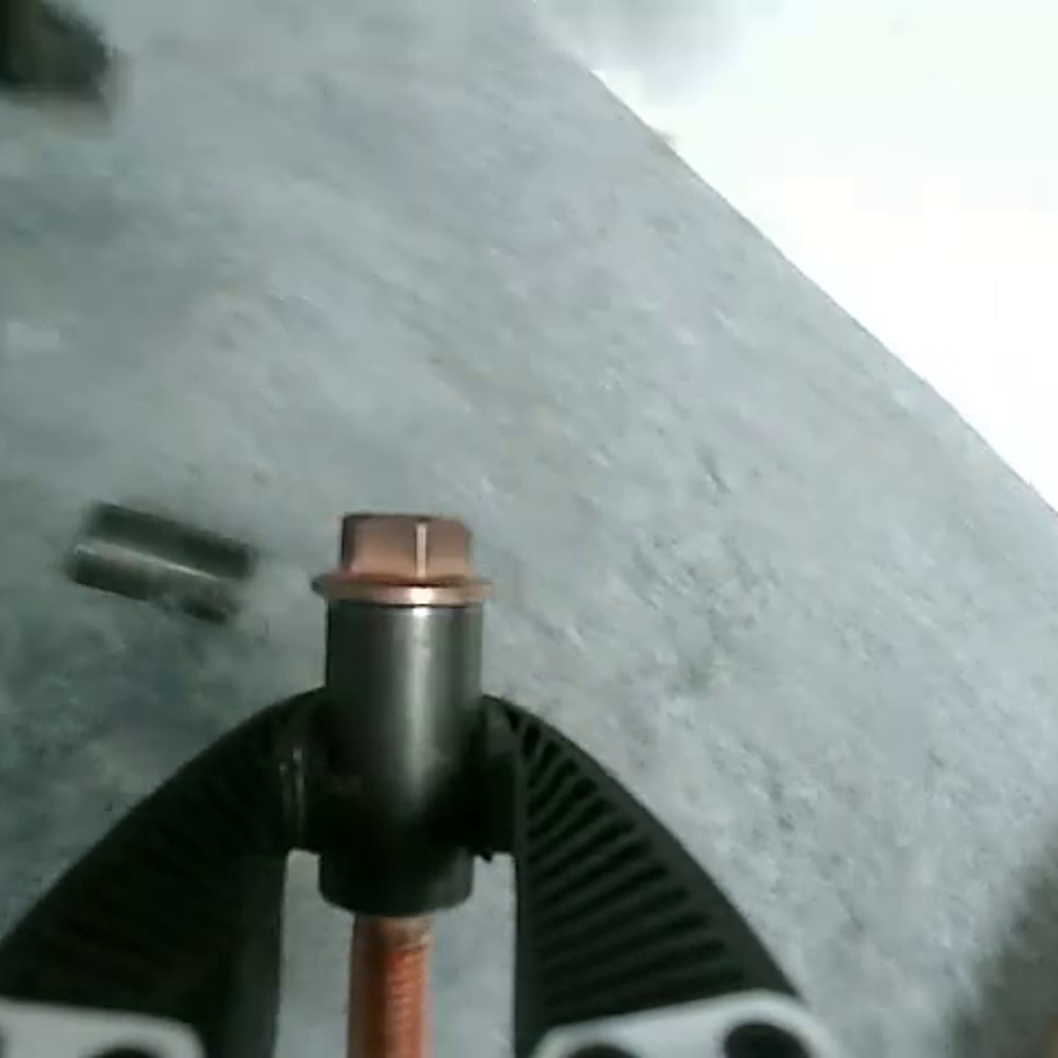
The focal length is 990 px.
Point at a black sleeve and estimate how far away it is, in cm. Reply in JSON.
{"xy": [402, 673], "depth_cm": 11.4}
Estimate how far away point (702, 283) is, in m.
0.40
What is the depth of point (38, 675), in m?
0.19
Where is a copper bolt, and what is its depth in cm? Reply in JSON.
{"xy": [406, 554], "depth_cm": 11.8}
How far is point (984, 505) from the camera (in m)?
0.40
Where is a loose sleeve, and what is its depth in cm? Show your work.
Pixel: (164, 563)
Edges: (77, 536), (242, 584)
Apparent size = sqrt((242 - 77)**2 + (584 - 536)**2) = 172 px
True size ~ 3.3 cm
Distance = focal length * true size / apparent size = 990 * 3.3 / 172 = 19.0 cm
